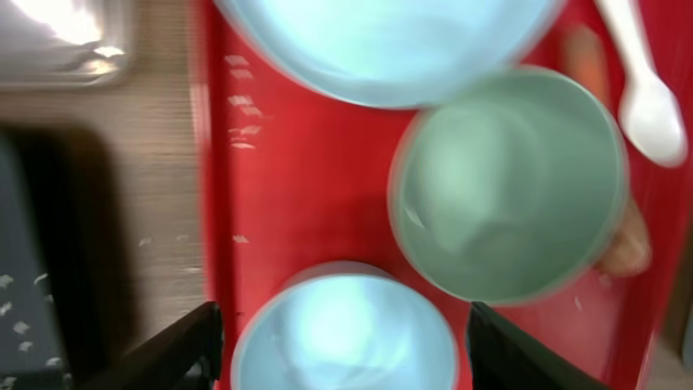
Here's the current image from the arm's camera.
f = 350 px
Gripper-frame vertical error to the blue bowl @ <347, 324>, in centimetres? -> Down 10.3 centimetres.
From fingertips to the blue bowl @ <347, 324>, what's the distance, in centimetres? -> ~14.2 centimetres.
